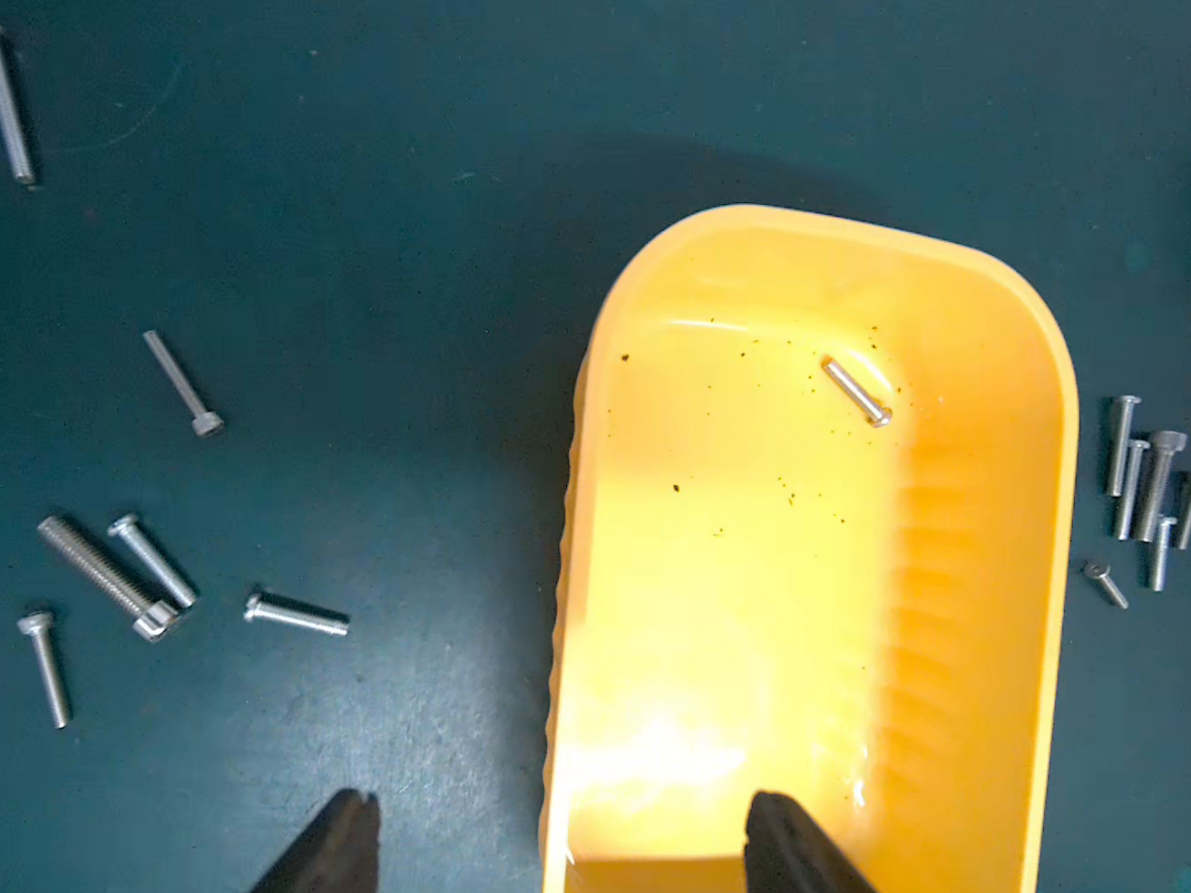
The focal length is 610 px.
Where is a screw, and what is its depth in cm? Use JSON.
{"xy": [152, 613], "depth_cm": 19.3}
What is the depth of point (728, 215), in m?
0.167
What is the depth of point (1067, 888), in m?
0.274
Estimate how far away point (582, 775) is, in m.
0.227
